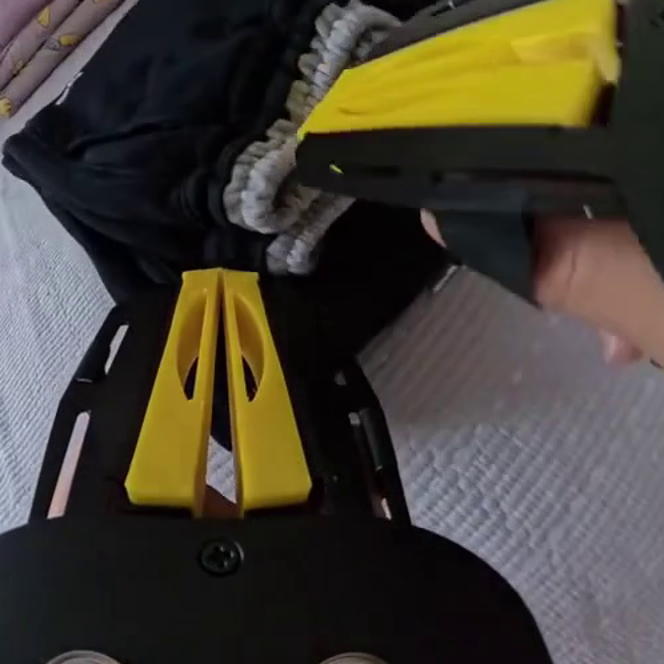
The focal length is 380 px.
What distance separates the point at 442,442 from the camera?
28.2 cm

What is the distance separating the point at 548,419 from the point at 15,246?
2.728ft

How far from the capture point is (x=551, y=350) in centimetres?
27.6

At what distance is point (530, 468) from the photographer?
0.259 metres

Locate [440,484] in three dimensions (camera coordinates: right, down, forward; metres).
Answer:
(0.084, 0.113, 0.273)

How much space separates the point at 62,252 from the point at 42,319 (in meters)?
0.114

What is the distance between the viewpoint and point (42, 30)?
66.8cm

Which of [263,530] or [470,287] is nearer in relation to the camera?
[263,530]

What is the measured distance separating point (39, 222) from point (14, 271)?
4.18 inches

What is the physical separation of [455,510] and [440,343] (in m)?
0.126

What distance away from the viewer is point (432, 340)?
304mm

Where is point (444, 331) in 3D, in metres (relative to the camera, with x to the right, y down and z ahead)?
(0.091, 0.001, 0.303)

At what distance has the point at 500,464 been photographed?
0.266 meters

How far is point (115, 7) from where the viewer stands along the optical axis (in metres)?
0.757

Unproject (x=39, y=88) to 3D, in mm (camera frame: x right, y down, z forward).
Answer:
(-901, -764, 767)

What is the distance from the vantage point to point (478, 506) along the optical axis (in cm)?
26.2

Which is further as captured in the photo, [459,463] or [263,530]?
[459,463]

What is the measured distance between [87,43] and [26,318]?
3.149ft

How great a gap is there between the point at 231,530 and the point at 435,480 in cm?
25.1

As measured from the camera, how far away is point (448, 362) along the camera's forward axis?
296 mm
